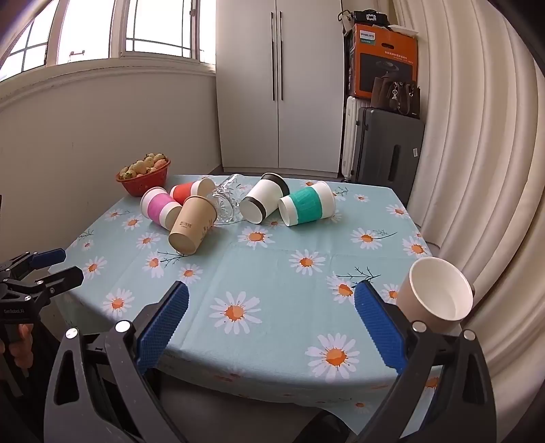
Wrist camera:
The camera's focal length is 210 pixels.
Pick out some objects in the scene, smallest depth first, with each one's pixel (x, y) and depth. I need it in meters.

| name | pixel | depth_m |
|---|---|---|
| brown paper cup | [197, 214] | 0.338 |
| green and white cup | [316, 201] | 0.369 |
| red and white cup | [156, 205] | 0.371 |
| clear glass cup | [227, 197] | 0.384 |
| black and white cup | [262, 200] | 0.385 |
| red and white cup | [203, 187] | 0.417 |
| red plastic basket | [136, 186] | 0.499 |
| brown leather handbag | [390, 94] | 0.854 |
| dark gray suitcase | [388, 144] | 0.973 |
| white wardrobe | [280, 74] | 1.270 |

